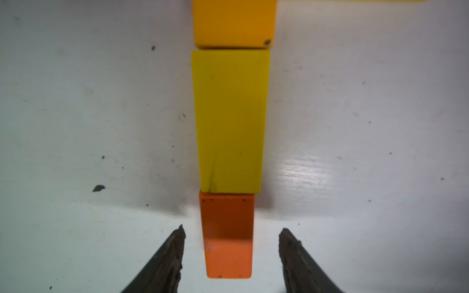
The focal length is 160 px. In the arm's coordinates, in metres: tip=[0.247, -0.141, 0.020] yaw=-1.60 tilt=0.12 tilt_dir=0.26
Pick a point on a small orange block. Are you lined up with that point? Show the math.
Small orange block: pixel (227, 211)
Spot straight below the gripper: (232, 237)
Offset right in the picture ~ -0.002 m
Offset up in the picture ~ 0.020 m
Picture right, in the arm's axes = (cos(yaw), sin(yaw)) = (cos(-1.60), sin(-1.60)) = (-0.029, -1.000)
Picture up, in the arm's axes = (-sin(yaw), cos(yaw)) = (1.000, -0.029)
Move = offset right * picture right + offset up * picture up = -0.002 * (-0.029, -1.000) + 0.020 * (1.000, -0.029) = (0.020, 0.001) m
Goal = tip + move = (0.247, -0.141) + (0.020, 0.001) = (0.267, -0.140) m
Distance to move = sqrt(0.020**2 + 0.001**2) = 0.02002 m
Lined up (within 0.02 m)? 0.02002 >= 0.02, so no
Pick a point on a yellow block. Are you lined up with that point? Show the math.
Yellow block: pixel (230, 73)
Spot straight below the gripper: (232, 237)
Offset right in the picture ~ 0.001 m
Offset up in the picture ~ 0.082 m
Picture right, in the arm's axes = (cos(yaw), sin(yaw)) = (cos(-1.60), sin(-1.60)) = (-0.029, -1.000)
Picture up, in the arm's axes = (-sin(yaw), cos(yaw)) = (1.000, -0.029)
Move = offset right * picture right + offset up * picture up = 0.001 * (-0.029, -1.000) + 0.082 * (1.000, -0.029) = (0.082, -0.003) m
Goal = tip + move = (0.247, -0.141) + (0.082, -0.003) = (0.329, -0.144) m
Distance to move = sqrt(0.082**2 + (-0.003)**2) = 0.082 m
Lined up (within 0.02 m)? 0.082 >= 0.02, so no
